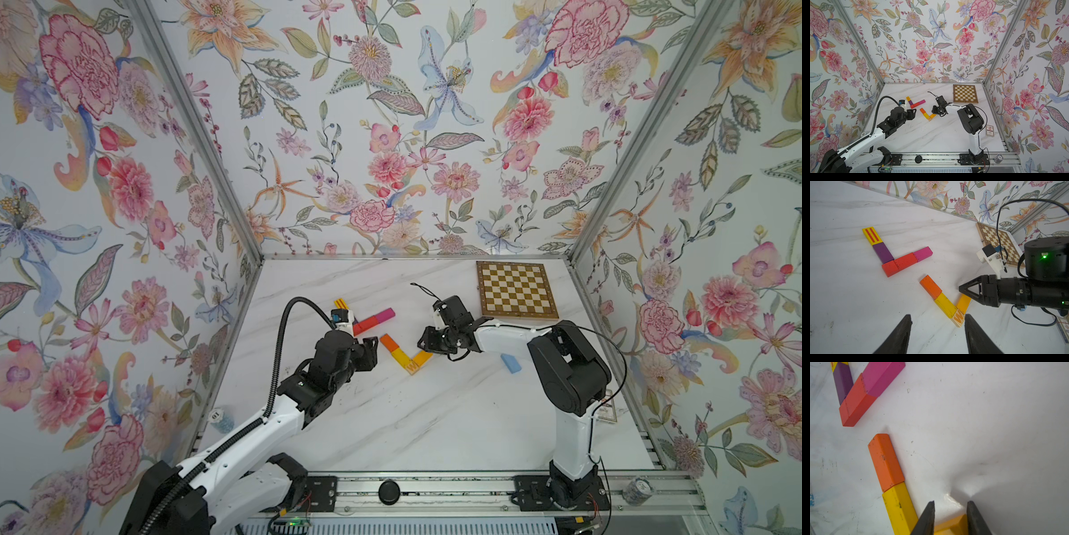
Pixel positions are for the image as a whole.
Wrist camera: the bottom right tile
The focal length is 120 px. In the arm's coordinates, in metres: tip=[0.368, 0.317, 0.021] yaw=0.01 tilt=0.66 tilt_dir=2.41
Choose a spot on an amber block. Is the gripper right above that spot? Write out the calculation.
Amber block: at (951, 530)
Spot straight below the gripper: (956, 504)
Offset right in the picture ≈ 0.005 m, ignoring height (the point only appears left of the landing spot because of the viewpoint)
Offset up in the picture ≈ -0.011 m
Picture right, in the arm's axes = (cos(yaw), sin(yaw)) = (cos(0.01), sin(0.01)) = (1.000, 0.010)
Picture up, in the arm's axes = (-sin(yaw), cos(yaw)) = (-0.010, 1.000)
Move = offset right × picture right + offset up × picture up = 0.005 × (1.000, 0.010) + (-0.011) × (-0.010, 1.000) = (0.005, -0.011) m
New position = tip + move = (0.368, 0.317) + (0.005, -0.011) = (0.373, 0.306) m
Length of the move = √(0.005² + (-0.011)²) = 0.012 m
Lined up (within 0.02 m)? 0.012 < 0.02, so yes
